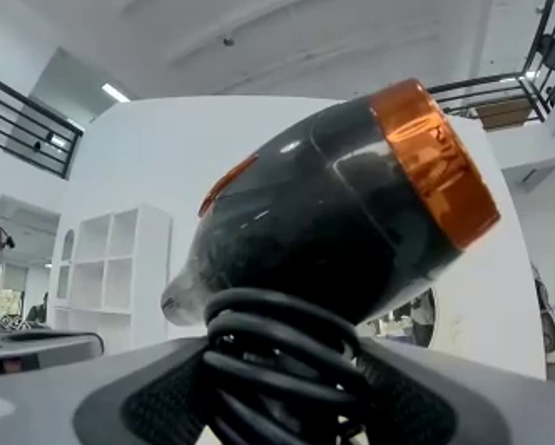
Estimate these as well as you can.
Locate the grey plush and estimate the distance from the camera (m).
I don't see a grey plush.
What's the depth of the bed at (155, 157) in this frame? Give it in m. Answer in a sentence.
I don't see a bed.
Say which is more distant from the camera: point (485, 34) or point (505, 107). Answer in a sentence.
In this photo, of point (485, 34) and point (505, 107), the more distant one is point (485, 34).
camera to the hair dryer at (335, 206) distance pls
Give it in m. Answer in a sentence.
The hair dryer at (335, 206) sits 0.07 meters from the camera.
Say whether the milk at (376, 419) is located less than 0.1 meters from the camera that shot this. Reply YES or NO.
This photo doesn't show any milk.
